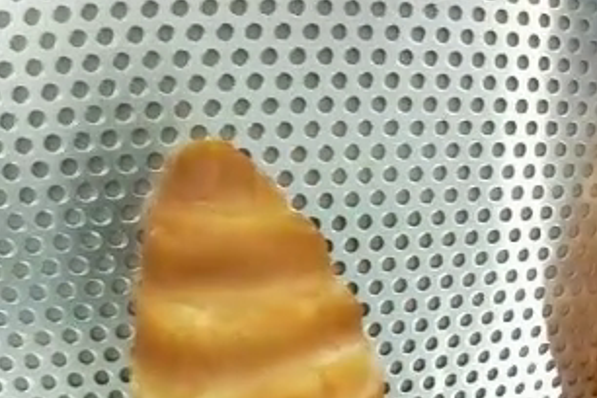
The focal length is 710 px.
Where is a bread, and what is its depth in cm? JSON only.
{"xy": [256, 371], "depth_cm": 16.7}
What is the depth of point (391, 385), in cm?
22.6
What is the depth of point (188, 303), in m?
0.167
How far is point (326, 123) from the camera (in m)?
0.197
